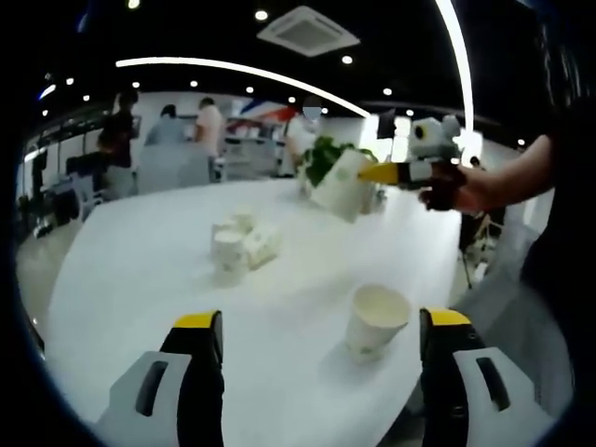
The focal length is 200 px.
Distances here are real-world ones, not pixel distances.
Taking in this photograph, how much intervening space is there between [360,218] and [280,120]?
5173mm

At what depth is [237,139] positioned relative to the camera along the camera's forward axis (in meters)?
4.50

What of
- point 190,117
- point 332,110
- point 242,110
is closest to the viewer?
point 190,117

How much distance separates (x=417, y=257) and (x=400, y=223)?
1.013 ft

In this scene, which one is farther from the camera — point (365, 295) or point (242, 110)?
point (242, 110)

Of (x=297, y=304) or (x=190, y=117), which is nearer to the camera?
(x=297, y=304)

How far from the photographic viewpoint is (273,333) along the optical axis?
9.69 inches

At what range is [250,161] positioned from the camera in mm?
2458

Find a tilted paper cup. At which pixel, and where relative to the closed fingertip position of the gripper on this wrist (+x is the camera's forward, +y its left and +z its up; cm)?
[339,186], offset (12.0, -3.1, 10.2)

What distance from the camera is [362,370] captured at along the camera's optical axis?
0.20 meters

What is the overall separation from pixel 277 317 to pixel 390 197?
1274 millimetres

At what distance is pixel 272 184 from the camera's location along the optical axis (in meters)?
1.21

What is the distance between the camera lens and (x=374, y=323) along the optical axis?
0.639 ft

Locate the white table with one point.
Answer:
[140,279]

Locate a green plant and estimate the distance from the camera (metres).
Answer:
[322,154], 0.774 metres

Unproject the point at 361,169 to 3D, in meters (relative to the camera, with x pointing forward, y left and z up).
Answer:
(0.242, -0.058, 0.075)

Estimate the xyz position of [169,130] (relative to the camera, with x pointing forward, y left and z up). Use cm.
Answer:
(161.0, 169.3, 112.1)

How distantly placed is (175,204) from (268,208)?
16.41 inches

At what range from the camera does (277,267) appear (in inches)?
15.85

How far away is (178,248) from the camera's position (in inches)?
15.62
